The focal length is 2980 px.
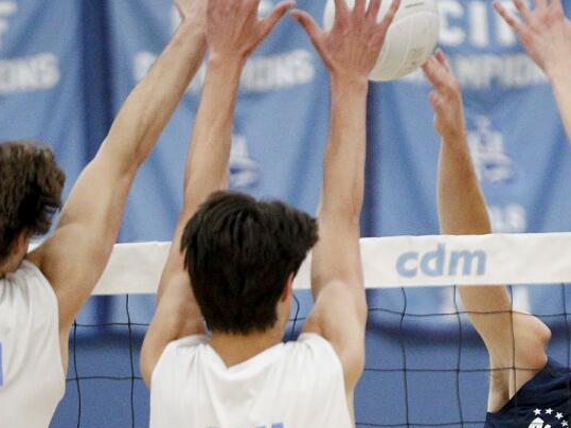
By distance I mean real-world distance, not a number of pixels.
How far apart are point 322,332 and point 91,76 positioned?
29.9ft

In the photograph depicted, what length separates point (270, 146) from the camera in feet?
51.0

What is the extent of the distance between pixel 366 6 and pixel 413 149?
7.54 m

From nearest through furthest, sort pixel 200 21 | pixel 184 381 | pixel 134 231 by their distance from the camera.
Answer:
pixel 184 381 → pixel 200 21 → pixel 134 231

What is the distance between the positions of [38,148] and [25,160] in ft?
0.51

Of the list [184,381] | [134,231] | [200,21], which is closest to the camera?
[184,381]

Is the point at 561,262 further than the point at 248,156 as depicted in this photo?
No

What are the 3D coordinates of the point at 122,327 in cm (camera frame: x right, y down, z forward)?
(-85, 59, 1553)

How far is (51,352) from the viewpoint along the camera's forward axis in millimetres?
7084

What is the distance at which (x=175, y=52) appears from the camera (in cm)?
784

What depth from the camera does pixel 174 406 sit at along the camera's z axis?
647 centimetres

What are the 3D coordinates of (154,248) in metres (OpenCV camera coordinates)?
(-0.38, 0.10, 8.60)

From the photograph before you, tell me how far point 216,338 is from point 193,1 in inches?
68.2

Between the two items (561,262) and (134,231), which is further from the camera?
(134,231)

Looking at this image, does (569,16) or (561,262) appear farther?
(569,16)

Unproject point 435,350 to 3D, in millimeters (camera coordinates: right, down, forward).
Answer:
(776, 702, 15381)

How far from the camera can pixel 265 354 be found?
21.3ft

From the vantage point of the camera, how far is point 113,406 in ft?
50.9

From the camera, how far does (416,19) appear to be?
9.28m

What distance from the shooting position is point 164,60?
7.79 m

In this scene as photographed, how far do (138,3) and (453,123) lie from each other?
7.01 m

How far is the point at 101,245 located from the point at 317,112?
8233 mm

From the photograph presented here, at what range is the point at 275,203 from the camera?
6537 millimetres
